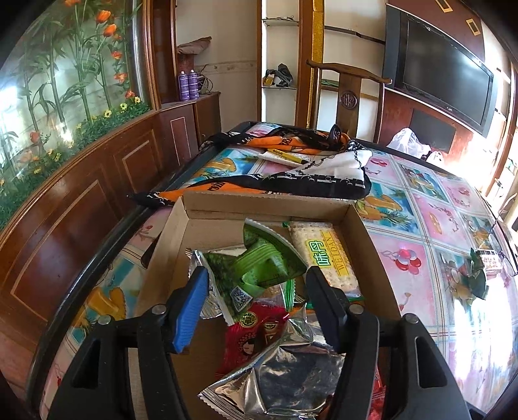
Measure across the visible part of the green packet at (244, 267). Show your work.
Actual size ~ 5.1 cm
Opposite edges: (213, 290), (285, 239)
Size in pixels = sqrt((285 - 213)**2 + (290 - 239)**2) = 88 px
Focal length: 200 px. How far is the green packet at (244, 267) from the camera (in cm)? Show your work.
Depth = focal length * actual size / size in pixels = 200 * 5.1 / 88 = 11.6 cm
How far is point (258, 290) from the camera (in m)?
0.106
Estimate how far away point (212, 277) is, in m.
0.105
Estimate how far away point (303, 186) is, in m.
0.284
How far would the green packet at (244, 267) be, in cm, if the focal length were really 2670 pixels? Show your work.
Depth = focal length * actual size / size in pixels = 2670 * 5.1 / 88 = 154.7 cm
